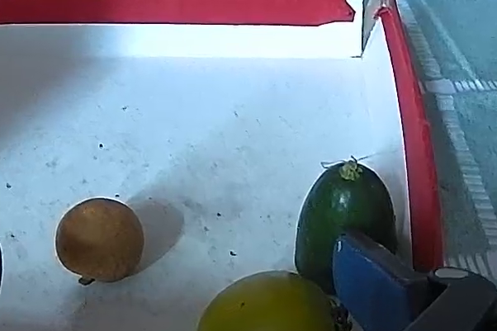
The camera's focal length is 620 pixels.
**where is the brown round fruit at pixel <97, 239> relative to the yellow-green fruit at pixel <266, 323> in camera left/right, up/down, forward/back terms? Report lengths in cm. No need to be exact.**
4cm left, 1cm up, 4cm forward

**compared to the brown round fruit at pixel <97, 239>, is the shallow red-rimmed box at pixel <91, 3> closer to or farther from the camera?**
Farther

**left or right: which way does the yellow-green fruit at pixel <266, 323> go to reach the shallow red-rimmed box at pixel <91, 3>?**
Left

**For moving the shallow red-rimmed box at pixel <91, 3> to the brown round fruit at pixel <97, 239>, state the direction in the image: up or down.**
Down

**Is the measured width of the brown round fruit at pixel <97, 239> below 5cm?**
Yes

